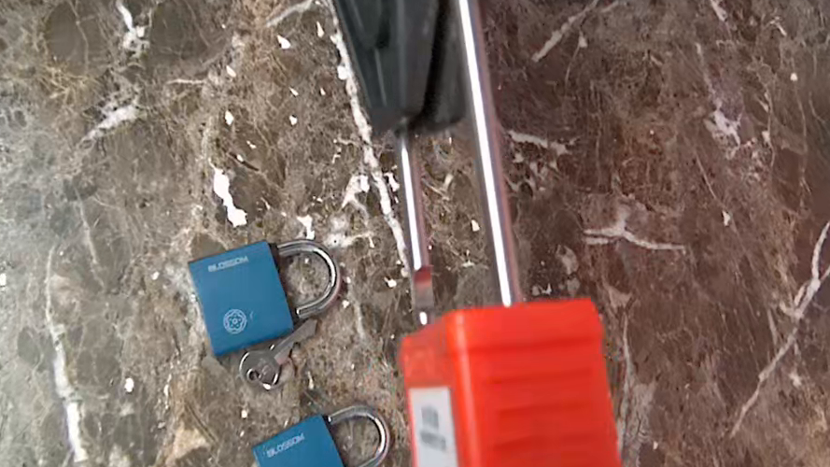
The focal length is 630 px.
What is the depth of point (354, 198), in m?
0.343
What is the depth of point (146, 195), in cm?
31.3
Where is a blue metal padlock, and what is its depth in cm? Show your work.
Location: (240, 290)
Endpoints: (207, 332), (337, 292)
Size in pixels = sqrt((337 - 207)^2 + (332 - 292)^2) = 136 px
Physical size: about 6.4 cm
Distance = focal length * physical size / size in pixels = 630 * 6.4 / 136 = 29.6 cm
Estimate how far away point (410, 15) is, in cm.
10.0
